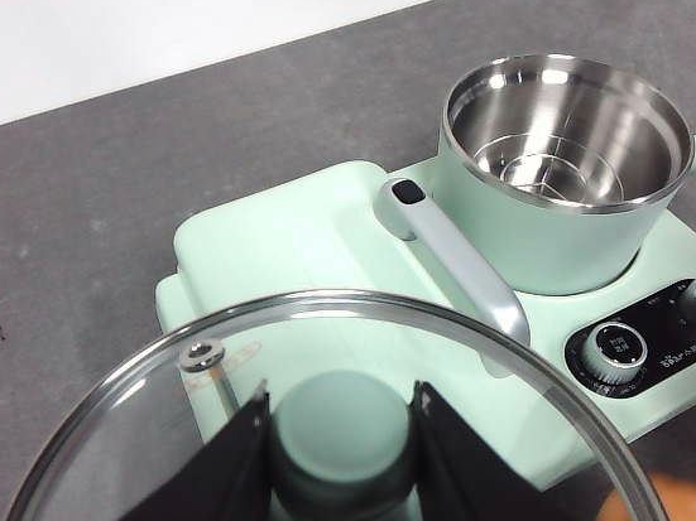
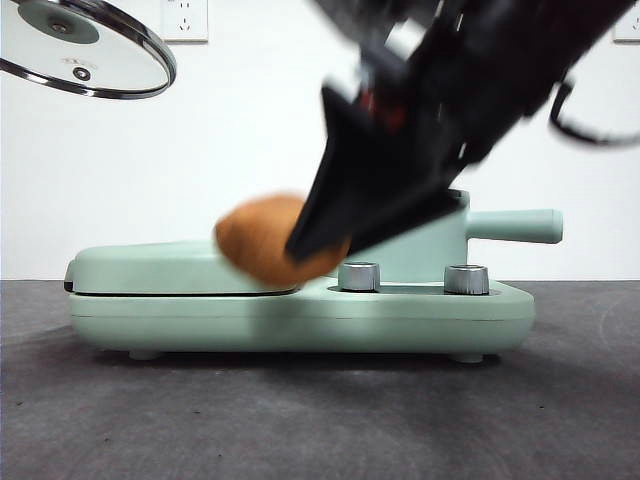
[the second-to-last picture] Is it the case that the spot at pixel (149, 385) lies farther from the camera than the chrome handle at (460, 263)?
No

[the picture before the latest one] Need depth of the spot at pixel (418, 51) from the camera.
69.3 cm.

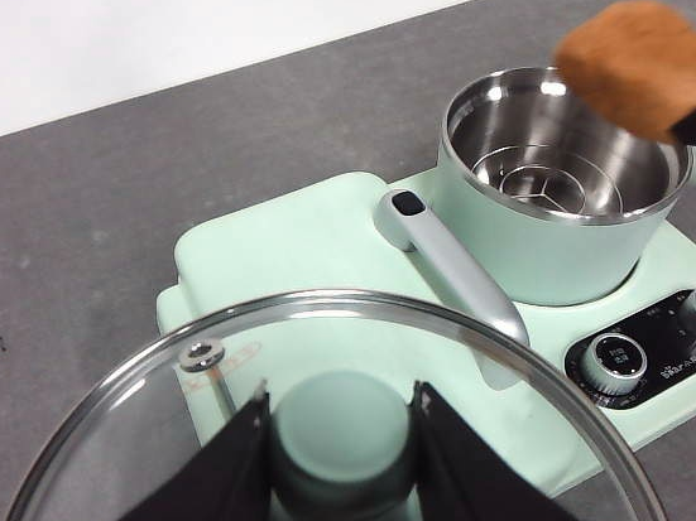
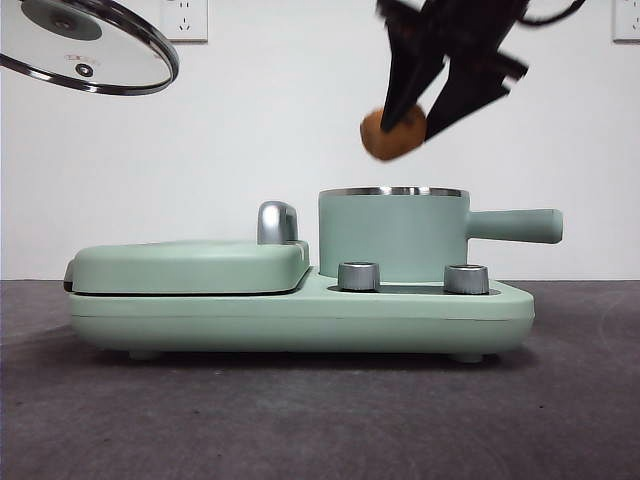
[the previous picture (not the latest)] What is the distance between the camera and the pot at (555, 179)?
It's 44.8 cm away.

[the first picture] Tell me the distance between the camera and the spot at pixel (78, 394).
Its depth is about 41.3 cm.

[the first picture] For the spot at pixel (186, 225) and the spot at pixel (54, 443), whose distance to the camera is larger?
Probably the spot at pixel (186, 225).

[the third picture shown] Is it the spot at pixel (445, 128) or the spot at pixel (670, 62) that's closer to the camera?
The spot at pixel (670, 62) is the nearer one.

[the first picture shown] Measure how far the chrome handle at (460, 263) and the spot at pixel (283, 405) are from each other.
About 22.7 cm, straight-line.

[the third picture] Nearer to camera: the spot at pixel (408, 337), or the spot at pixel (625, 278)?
The spot at pixel (408, 337) is the nearer one.

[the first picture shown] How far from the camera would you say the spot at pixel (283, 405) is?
Close to 11.3 cm.

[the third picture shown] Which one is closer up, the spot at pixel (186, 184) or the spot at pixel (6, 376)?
The spot at pixel (6, 376) is nearer the lens.

